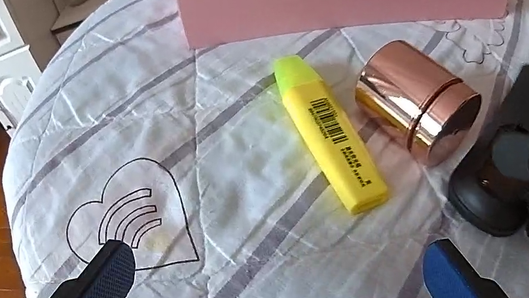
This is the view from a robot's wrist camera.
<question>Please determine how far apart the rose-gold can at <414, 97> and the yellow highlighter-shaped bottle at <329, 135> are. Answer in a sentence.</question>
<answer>My estimate is 1.7 in.</answer>
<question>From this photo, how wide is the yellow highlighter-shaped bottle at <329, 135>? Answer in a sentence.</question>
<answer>It's about 1.0 in across.</answer>
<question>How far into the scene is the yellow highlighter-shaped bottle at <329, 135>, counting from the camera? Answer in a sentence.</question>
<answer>I'd say 6.4 in.</answer>
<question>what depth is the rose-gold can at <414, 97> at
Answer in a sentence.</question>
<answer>The depth is 6.0 in.</answer>
